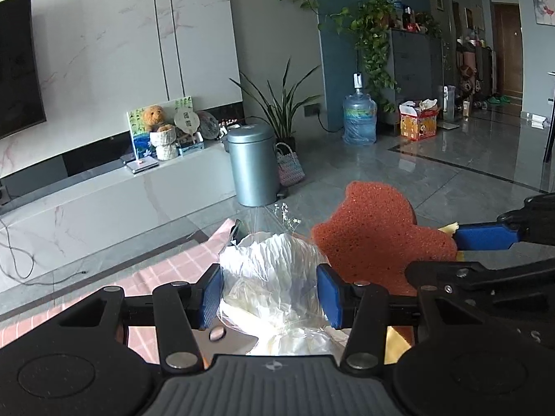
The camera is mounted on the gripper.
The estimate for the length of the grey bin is 0.43m.
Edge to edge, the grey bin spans 0.24m.
